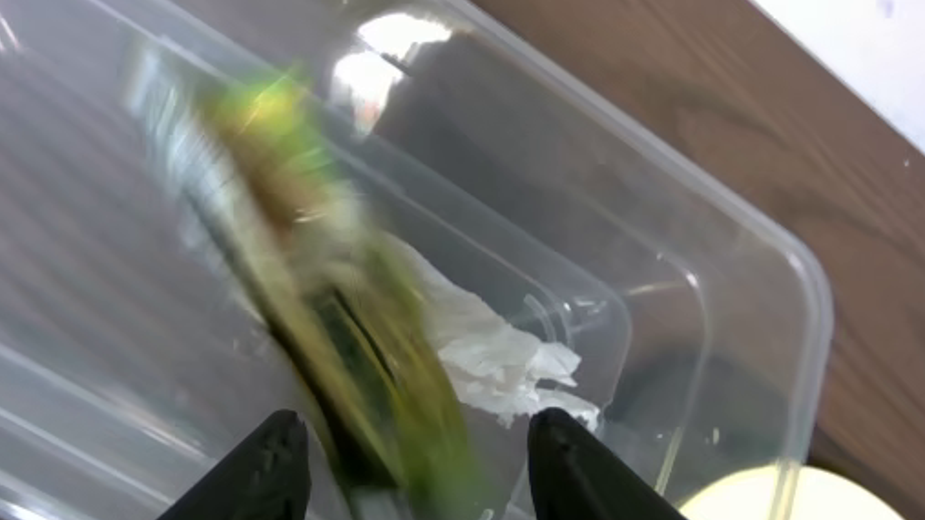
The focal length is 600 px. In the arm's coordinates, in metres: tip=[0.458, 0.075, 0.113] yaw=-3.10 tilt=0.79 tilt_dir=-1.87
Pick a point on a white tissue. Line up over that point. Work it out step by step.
White tissue: at (495, 358)
Going straight down, the gripper lands at: (299, 418)
Offset right in the picture ≈ 0.070 m
Offset up in the picture ≈ 0.021 m
Picture right, in the arm's axes = (cos(yaw), sin(yaw)) = (cos(-3.10), sin(-3.10)) = (-0.999, -0.042)
Picture up, in the arm's axes = (-sin(yaw), cos(yaw)) = (0.042, -0.999)
Move = offset right × picture right + offset up × picture up = 0.070 × (-0.999, -0.042) + 0.021 × (0.042, -0.999) = (-0.069, -0.024) m
New position = tip + move = (0.458, 0.075) + (-0.069, -0.024) = (0.389, 0.051) m
Length of the move = √((-0.069)² + (-0.024)²) = 0.073 m
Lined up already (within 0.02 m)? 0.073 ≥ 0.02, so no
